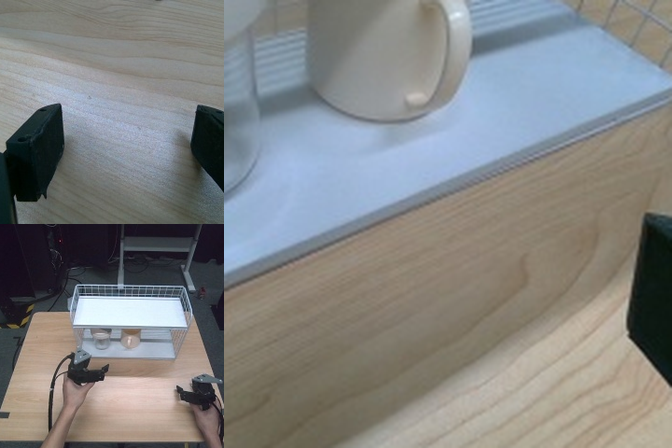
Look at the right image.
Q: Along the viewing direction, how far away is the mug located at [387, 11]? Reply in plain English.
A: The mug located at [387, 11] appears at a camera distance of 9.5 inches.
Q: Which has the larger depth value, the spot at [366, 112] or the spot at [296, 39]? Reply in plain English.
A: Of the spot at [366, 112] and the spot at [296, 39], the one farther from the camera is the spot at [296, 39].
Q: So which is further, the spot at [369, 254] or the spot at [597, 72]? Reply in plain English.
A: Of the pair the spot at [369, 254] and the spot at [597, 72], the one farther out is the spot at [597, 72].
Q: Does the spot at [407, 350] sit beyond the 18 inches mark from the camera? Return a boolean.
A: False
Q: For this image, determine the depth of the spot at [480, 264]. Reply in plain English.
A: The distance from the camera to the spot at [480, 264] is 10.5 inches.
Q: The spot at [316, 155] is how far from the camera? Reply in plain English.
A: From the viewpoint of this photo, the spot at [316, 155] is 10.5 inches away.
